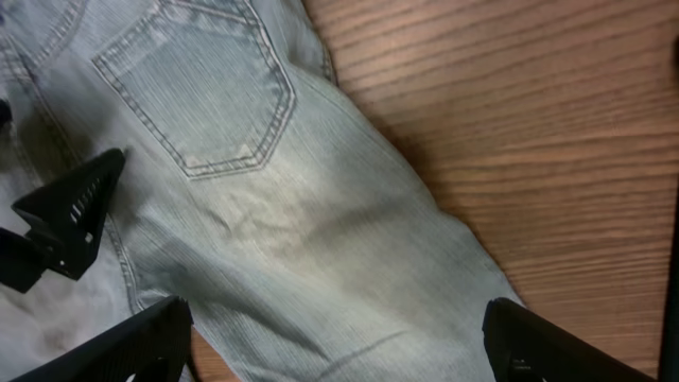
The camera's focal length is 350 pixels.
Q: Is the distance from the camera to the spot at (136, 316) greater than the distance to the spot at (567, 191)? (yes/no)
A: no
Q: If I'm looking through this camera, how far away is the spot at (211, 257)?
A: 27.8 centimeters
Q: Out of the spot at (91, 275) and the spot at (268, 201), which one is the farther away?
A: the spot at (91, 275)
Q: Find the distance between the spot at (21, 32) and the camera.
A: 25.5 centimeters
Q: How much is the distance from the spot at (91, 275) to the spot at (136, 316)?
A: 28.7 centimeters
Q: What is the depth value of the spot at (90, 232)?
A: 23.6 centimeters
